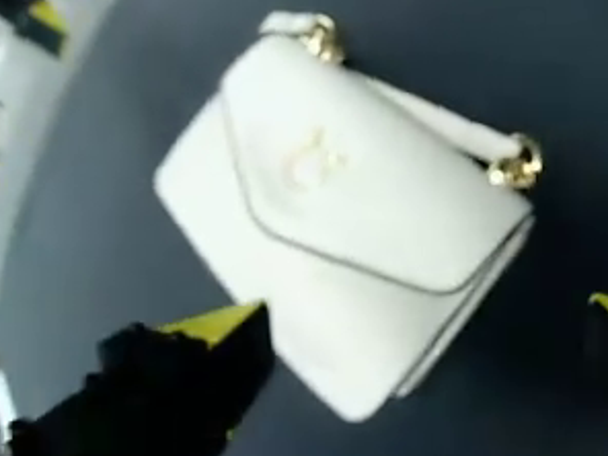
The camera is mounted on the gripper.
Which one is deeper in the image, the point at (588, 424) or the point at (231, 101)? The point at (231, 101).
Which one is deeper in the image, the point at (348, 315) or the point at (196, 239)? The point at (196, 239).
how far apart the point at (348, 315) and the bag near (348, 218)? 0.045 metres.
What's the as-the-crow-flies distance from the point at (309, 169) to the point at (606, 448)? 0.218 metres.
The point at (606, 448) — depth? 0.171 metres.
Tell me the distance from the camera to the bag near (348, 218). 0.203 metres.
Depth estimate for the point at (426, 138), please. 0.196 metres.
